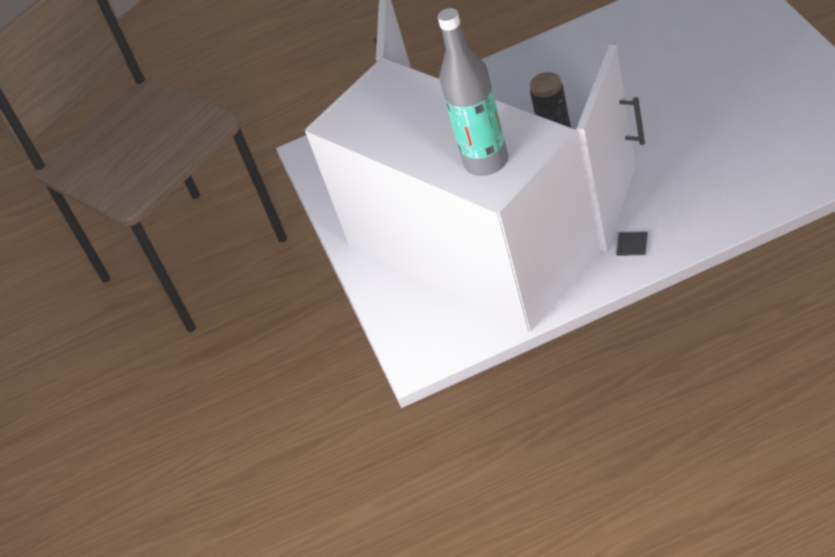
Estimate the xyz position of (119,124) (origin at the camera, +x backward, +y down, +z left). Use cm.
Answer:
(-378.5, -42.0, 80.9)

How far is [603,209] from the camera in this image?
244.8 centimetres

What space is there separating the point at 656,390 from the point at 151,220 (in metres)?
1.670

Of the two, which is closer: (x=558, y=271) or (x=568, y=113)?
(x=558, y=271)

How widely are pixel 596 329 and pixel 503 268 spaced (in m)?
1.262

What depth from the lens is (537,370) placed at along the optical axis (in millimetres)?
3488

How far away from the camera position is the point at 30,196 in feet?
14.458

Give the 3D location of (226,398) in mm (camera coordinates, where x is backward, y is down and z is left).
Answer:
(-3660, 314, 502)

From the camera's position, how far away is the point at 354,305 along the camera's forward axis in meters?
2.559

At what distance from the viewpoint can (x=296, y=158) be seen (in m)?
2.869

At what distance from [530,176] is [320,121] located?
1.398 feet

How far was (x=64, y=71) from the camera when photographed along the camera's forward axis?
368.6 centimetres

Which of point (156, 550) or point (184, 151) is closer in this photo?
point (156, 550)

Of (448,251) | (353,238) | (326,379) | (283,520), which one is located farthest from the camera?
(326,379)

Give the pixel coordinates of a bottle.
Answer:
[470,102]

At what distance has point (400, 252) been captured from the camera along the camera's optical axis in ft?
8.319

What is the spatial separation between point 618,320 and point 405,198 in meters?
1.298

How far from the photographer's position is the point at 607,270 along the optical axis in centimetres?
247.6
